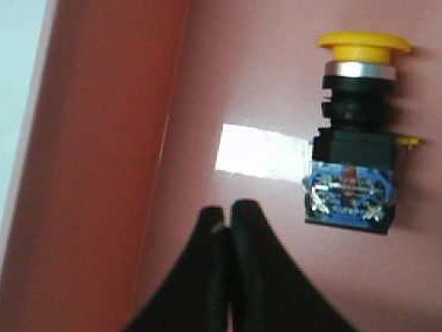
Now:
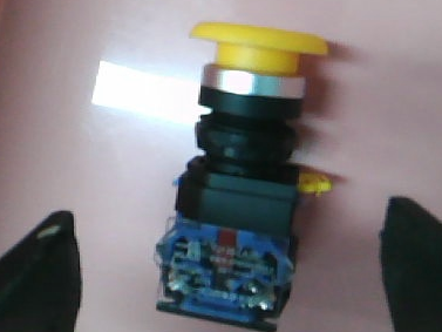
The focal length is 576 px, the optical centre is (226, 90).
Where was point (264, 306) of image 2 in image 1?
[377, 219]
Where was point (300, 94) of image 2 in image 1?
[393, 77]
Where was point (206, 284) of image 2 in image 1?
[337, 203]
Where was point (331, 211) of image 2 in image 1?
[419, 165]
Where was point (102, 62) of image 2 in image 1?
[251, 72]
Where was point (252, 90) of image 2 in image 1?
[361, 74]
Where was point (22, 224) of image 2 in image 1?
[201, 184]
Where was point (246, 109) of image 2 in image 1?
[358, 87]
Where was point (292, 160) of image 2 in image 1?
[389, 129]
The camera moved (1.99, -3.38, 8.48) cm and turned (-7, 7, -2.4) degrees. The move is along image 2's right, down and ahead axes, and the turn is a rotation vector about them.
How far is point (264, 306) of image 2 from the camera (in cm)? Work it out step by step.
Same point in image 1: (377, 219)
Lens distortion: small
Without the rotation = (377, 219) rotated by (7, -7, 2.4) degrees = (298, 149)
Parallax in y = 149 − 306 = -157 px
Pixels from centre = 149 − 90 = 59 px
Depth = (focal length × move down − pixels from centre × move ahead) ÷ parallax = (576 × (-3.38) − 59 × 8.48) ÷ (-157) = (-1946.88 − 500.32) ÷ (-157) = -2447.2 ÷ (-157) = 15.6 cm
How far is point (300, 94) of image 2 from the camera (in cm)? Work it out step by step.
Same point in image 1: (393, 77)
Lens distortion: small
Without the rotation = (393, 77) rotated by (7, -7, 2.4) degrees = (322, 13)
Parallax in y = 13 − 94 = -81 px
Pixels from centre = 13 − 90 = -77 px
Depth = (focal length × move down − pixels from centre × move ahead) ÷ parallax = (576 × (-3.38) − (-77) × 8.48) ÷ (-81) = (-1946.88 − (-652.96)) ÷ (-81) = -1293.92 ÷ (-81) = 16.0 cm
